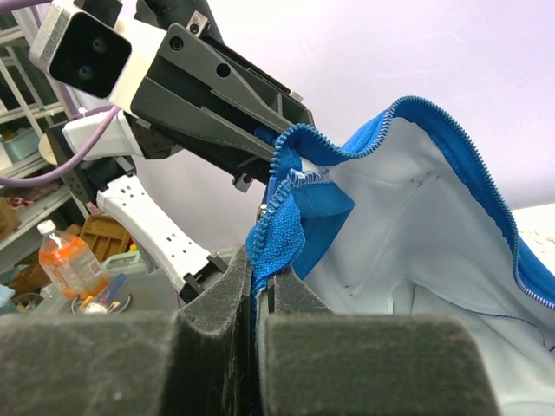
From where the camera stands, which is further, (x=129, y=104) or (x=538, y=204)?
(x=538, y=204)

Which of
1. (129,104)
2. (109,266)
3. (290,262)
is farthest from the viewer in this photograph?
(109,266)

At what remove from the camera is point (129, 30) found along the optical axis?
0.695ft

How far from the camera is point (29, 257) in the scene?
2461 millimetres

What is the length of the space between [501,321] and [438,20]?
1.674 feet

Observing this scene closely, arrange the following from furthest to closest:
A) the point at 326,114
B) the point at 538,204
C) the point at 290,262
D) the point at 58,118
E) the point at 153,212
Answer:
the point at 58,118 → the point at 538,204 → the point at 326,114 → the point at 153,212 → the point at 290,262

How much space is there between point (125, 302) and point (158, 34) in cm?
67.5

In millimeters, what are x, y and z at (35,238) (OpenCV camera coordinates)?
(-1856, 214, 2543)

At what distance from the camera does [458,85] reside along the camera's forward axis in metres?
0.628

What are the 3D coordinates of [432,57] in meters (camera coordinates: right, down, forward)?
(0.275, -0.277, 0.609)

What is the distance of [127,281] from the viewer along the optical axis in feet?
2.714

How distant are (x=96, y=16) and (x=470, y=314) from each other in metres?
0.396

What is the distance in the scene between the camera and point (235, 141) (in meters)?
0.183

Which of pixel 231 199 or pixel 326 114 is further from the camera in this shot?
pixel 231 199

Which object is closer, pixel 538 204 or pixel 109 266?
pixel 538 204

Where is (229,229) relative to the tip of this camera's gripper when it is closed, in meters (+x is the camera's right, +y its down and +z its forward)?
(-0.117, 0.026, 0.675)

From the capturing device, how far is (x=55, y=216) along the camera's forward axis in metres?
2.528

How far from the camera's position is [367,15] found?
58.7 cm

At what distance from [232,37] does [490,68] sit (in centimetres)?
47.2

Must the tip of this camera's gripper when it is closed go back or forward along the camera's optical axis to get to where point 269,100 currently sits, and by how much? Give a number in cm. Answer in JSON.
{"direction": "forward", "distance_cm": 7.3}

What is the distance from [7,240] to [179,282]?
2156 mm

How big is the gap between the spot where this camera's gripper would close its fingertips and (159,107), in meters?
0.115

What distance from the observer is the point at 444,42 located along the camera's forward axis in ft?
1.959

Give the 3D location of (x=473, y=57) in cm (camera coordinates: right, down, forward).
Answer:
(34.7, -27.6, 60.5)

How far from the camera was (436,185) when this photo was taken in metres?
0.223

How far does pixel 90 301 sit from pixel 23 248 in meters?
2.223

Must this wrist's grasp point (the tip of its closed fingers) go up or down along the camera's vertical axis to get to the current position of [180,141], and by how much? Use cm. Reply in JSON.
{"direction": "up", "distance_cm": 6.5}
